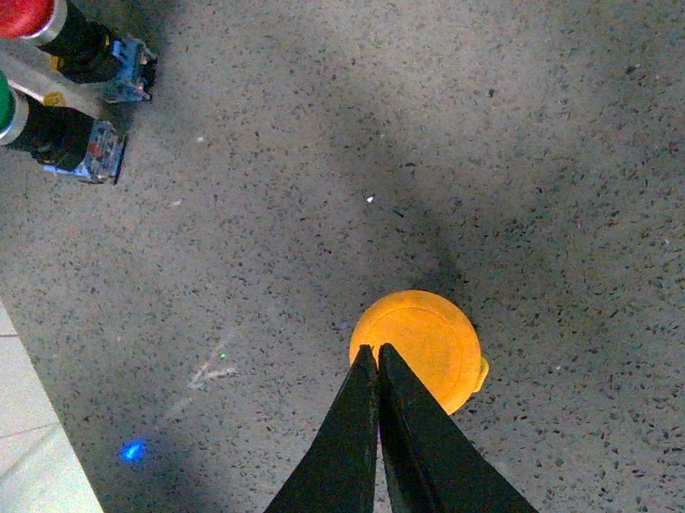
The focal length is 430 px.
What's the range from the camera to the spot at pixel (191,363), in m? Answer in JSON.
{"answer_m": 0.229}

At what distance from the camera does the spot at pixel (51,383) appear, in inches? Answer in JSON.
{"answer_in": 9.9}

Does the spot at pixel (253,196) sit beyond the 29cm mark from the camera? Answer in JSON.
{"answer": false}

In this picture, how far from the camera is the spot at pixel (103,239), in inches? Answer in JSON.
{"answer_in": 10.1}

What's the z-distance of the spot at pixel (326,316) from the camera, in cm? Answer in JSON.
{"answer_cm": 21.2}

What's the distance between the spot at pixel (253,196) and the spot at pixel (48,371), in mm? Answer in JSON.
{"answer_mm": 165}

